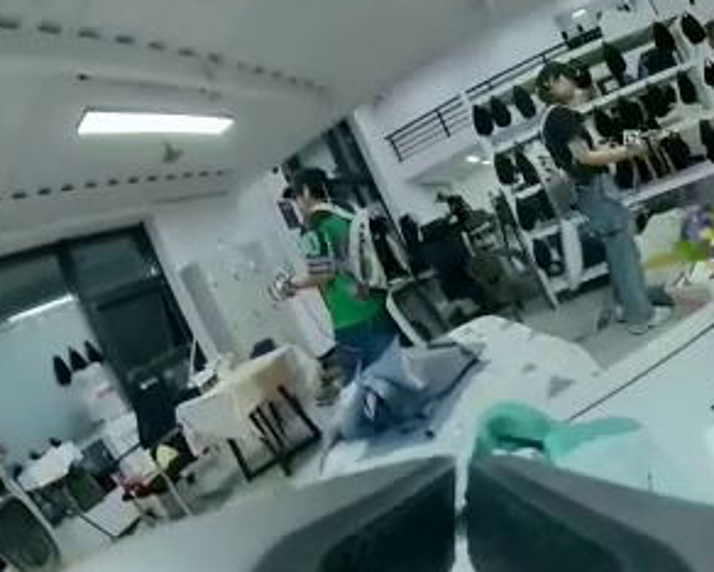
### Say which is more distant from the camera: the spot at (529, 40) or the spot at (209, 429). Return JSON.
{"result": "spot at (529, 40)"}

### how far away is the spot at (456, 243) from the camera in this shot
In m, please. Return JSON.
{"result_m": 3.6}

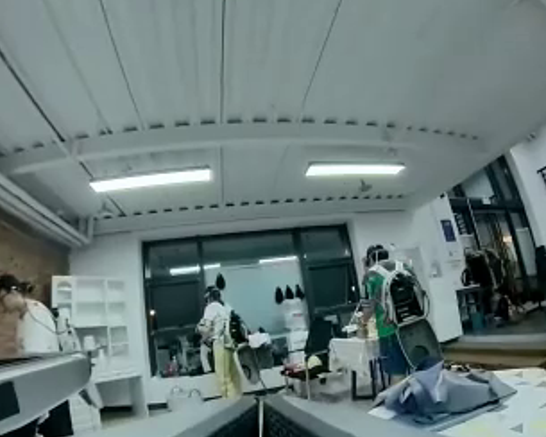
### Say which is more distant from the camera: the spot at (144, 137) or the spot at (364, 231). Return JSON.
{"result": "spot at (364, 231)"}

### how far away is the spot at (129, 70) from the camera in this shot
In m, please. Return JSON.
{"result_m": 1.8}

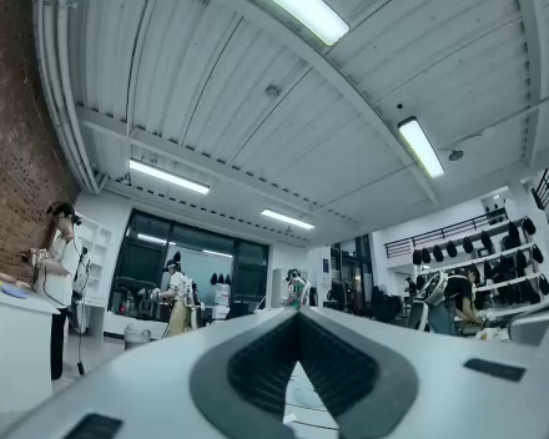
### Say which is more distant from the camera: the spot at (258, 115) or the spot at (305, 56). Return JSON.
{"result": "spot at (258, 115)"}

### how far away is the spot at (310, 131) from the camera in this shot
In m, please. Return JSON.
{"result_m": 2.1}

